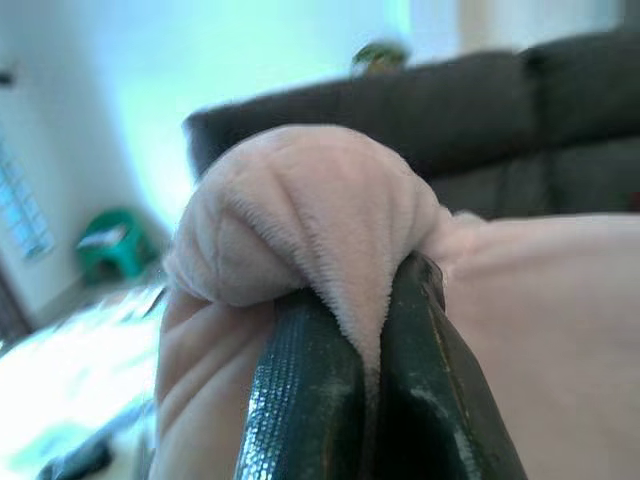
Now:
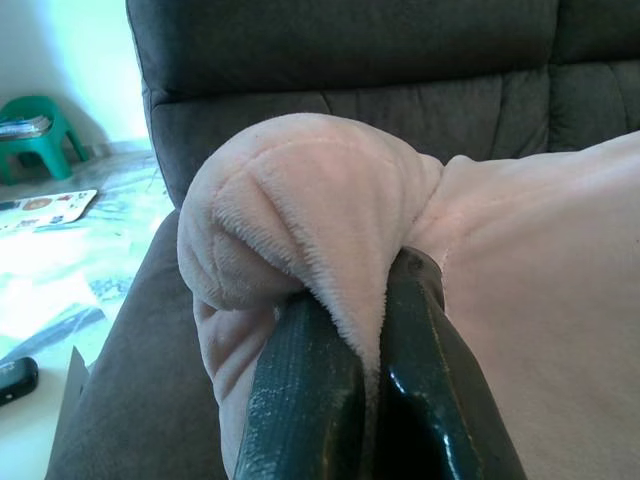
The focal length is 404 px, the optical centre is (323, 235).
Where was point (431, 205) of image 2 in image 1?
moved
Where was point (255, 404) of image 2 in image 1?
on the gripper
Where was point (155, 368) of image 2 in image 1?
hidden
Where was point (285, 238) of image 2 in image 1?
moved
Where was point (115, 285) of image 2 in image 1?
hidden
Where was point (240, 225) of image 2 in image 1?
moved
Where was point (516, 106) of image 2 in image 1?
[514, 190]
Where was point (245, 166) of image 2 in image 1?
moved
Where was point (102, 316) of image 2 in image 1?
hidden
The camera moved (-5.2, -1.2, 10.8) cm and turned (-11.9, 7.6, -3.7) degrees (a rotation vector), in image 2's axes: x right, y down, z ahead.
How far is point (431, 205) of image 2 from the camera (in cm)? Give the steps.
Same point in image 1: it moved, so can't triangulate
Estimated depth ~ 11.7 cm
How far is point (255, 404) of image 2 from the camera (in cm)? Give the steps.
Same point in image 1: it moves with the camera, so can't triangulate
Estimated depth ~ 5.6 cm
